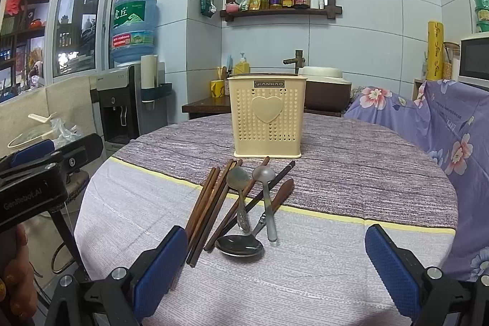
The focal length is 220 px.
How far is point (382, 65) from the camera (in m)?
1.149
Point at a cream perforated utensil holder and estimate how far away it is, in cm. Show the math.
Location: (266, 103)
Edges: (231, 115), (303, 116)
Size in the image = sqrt((303 - 231)^2 + (116 - 115)^2) = 72 px
Real size: about 13.1 cm
Depth = focal length * real size / size in the image = 220 * 13.1 / 72 = 40.0 cm
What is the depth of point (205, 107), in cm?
103.3
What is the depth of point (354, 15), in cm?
106.2
